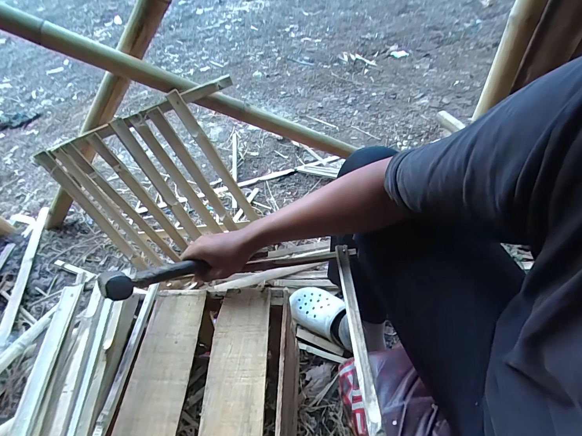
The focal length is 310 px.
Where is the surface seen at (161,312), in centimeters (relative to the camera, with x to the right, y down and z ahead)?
(-23.0, 16.8, 54.9)

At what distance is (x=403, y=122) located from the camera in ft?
4.620

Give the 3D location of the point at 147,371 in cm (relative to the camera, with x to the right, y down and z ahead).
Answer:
(-22.5, 24.0, 48.4)

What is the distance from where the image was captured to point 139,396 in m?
0.463

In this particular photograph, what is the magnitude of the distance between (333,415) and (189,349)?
41.7cm

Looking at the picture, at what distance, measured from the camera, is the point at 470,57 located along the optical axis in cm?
163.1

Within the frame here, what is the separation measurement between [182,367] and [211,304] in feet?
0.465

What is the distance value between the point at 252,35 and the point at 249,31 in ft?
0.243

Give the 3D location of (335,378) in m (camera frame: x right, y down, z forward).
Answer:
(0.110, 0.399, 0.766)

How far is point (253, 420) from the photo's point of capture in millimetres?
436

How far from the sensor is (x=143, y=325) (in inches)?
19.68

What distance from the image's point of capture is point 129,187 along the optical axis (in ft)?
2.580

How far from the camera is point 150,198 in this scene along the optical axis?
0.815m

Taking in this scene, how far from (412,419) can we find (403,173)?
0.398m

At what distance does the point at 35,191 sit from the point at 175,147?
1059 millimetres

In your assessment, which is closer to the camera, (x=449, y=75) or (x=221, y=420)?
(x=221, y=420)

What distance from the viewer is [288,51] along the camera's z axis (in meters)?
2.139

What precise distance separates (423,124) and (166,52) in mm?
1967

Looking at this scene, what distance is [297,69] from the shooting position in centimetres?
188.4

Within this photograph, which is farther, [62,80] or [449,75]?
[62,80]

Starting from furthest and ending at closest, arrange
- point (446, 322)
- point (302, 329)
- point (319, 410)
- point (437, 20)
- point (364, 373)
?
point (437, 20) → point (302, 329) → point (319, 410) → point (446, 322) → point (364, 373)

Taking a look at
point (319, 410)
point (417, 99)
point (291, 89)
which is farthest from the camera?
point (291, 89)

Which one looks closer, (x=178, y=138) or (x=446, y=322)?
(x=446, y=322)
